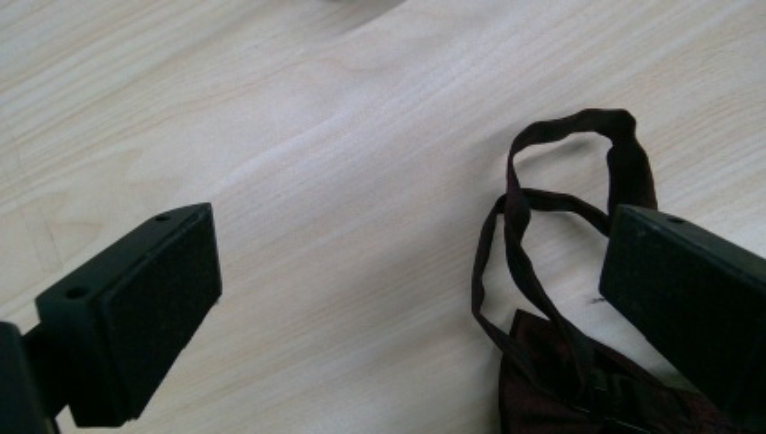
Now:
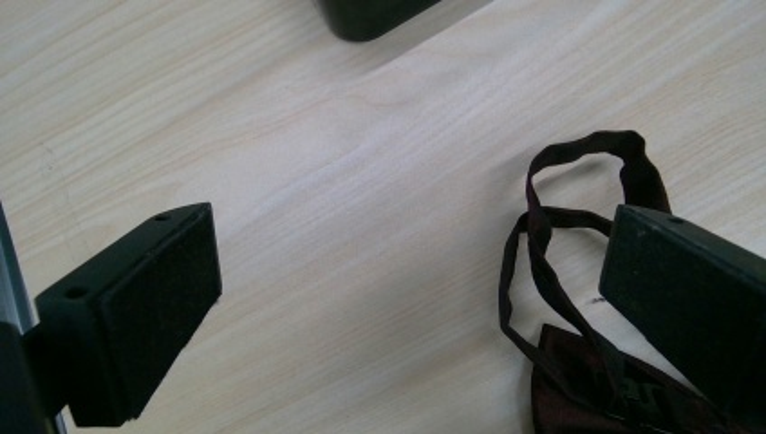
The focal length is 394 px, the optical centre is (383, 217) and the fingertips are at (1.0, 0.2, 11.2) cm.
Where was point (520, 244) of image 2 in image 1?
[497, 226]
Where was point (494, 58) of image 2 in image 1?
[482, 22]
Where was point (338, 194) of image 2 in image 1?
[310, 166]
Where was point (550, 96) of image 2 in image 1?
[539, 67]
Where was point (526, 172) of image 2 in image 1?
[508, 150]
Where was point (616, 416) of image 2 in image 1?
[582, 409]
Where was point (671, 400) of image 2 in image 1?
[637, 391]
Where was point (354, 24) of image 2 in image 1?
out of view
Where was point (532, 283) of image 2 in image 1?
[506, 268]
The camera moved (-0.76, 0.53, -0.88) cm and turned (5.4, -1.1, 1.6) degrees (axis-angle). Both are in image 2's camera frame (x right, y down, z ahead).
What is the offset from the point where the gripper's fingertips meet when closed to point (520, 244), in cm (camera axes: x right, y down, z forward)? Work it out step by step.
Same point in image 1: (497, 226)
Lens distortion: small
Without the rotation = (497, 226) rotated by (-5.4, 1.1, -1.6) degrees = (507, 260)
Shift in y = 260 - 244 = 16 px
Pixels from centre = 260 - 217 = 43 px
Depth = (focal length * move down - pixels from centre * move ahead) / shift = (394 * 0.53 - 43 * (-0.88)) / 16 = (208.82 - (-37.84)) / 16 = 246.66 / 16 = 15.4 cm
Right of the camera = (x - centre x) * depth / focal length = (520 - 383) * 15.4 / 394 = 5.4 cm
Down from the camera = (y - centre y) * depth / focal length = (244 - 217) * 15.4 / 394 = 1.1 cm
From the fingertips = (right, down, depth) - fingertips = (5.4, 1.1, 15.4) - (1.0, 0.2, 11.2) = (4.4, 0.9, 4.2) cm
Between the fingers? no
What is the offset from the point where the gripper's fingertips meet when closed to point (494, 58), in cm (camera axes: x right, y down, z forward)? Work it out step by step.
Same point in image 1: (482, 22)
Lens distortion: small
Without the rotation = (482, 22) rotated by (-5.4, 1.1, -1.6) degrees = (481, 63)
Shift in x = 481 - 494 = -13 px
Pixels from centre = 481 - 383 = 98 px
Depth = (focal length * move right - pixels from centre * move ahead) / shift = (394 * (-0.76) - 98 * (-0.88)) / (-13) = (-299.44 - (-86.24)) / (-13) = -213.2 / (-13) = 16.4 cm
Right of the camera = (x - centre x) * depth / focal length = (494 - 383) * 16.4 / 394 = 4.6 cm
Down from the camera = (y - centre y) * depth / focal length = (58 - 217) * 16.4 / 394 = -6.6 cm
From the fingertips = (right, down, depth) - fingertips = (4.6, -6.6, 16.4) - (1.0, 0.2, 11.2) = (3.6, -6.8, 5.2) cm
Between the fingers? no
